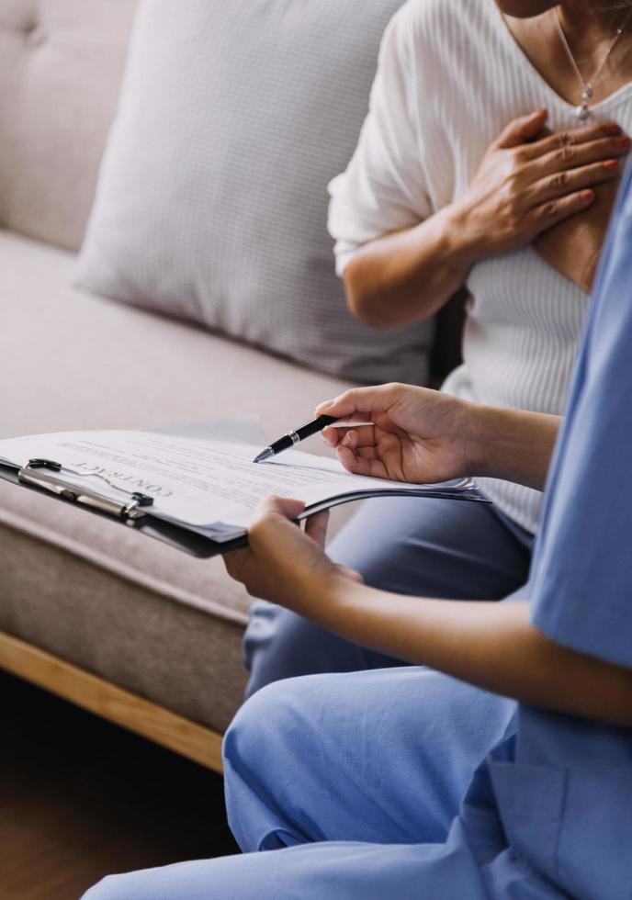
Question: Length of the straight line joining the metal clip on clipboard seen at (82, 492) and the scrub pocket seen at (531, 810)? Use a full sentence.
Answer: The segment joining the metal clip on clipboard seen at (82, 492) and the scrub pocket seen at (531, 810) has a length of 42 cm.

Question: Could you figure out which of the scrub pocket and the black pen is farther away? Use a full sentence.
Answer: Of the scrub pocket and the black pen, the one farther from the camera is the black pen.

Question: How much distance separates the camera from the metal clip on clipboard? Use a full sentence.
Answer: Judging by eye, the metal clip on clipboard is 132 cm from the camera.

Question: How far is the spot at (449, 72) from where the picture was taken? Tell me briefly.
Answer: The depth at the spot at (449, 72) is 193 cm.

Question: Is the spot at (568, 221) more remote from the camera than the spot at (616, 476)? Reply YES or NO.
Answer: YES

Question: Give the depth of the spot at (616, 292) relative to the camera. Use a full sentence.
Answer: The image puts the spot at (616, 292) at a depth of 114 cm.

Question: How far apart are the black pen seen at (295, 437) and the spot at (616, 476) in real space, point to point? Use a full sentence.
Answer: The estimated distance from the spot at (616, 476) to the black pen seen at (295, 437) is 43 cm.

